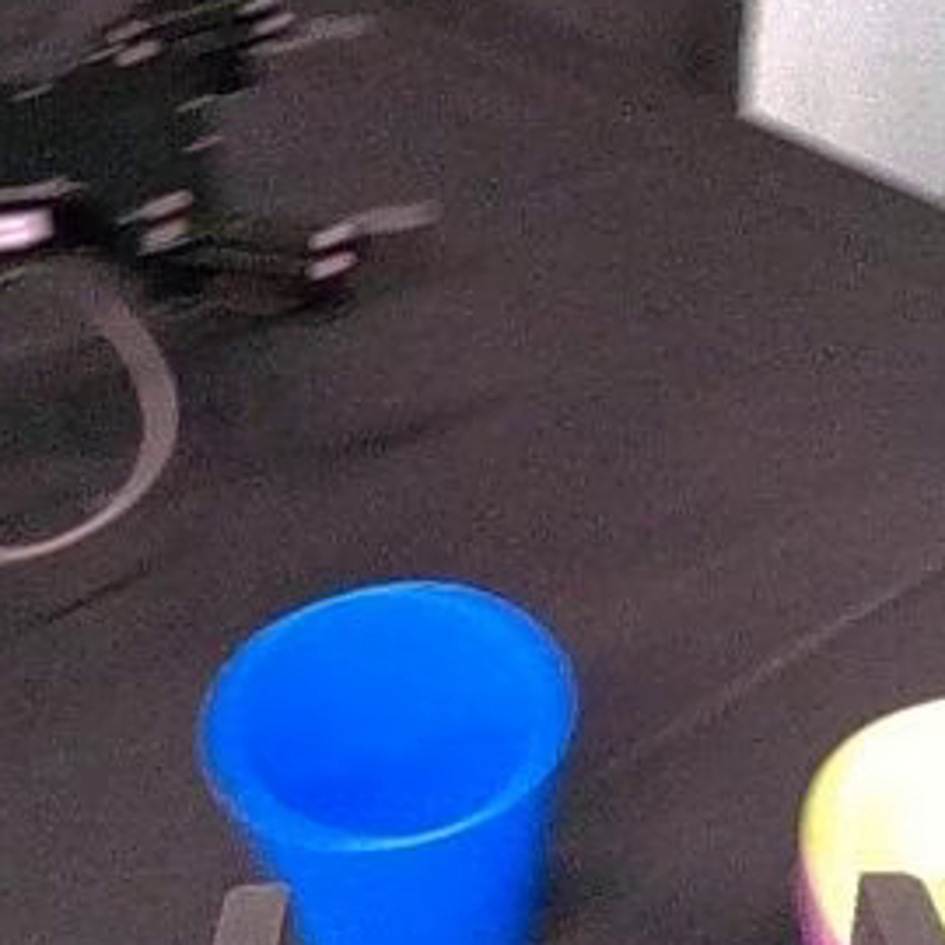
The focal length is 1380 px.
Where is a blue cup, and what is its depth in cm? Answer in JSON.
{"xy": [383, 736], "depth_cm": 29.8}
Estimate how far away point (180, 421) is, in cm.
47.3
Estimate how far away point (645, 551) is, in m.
0.408
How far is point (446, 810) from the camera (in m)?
0.311
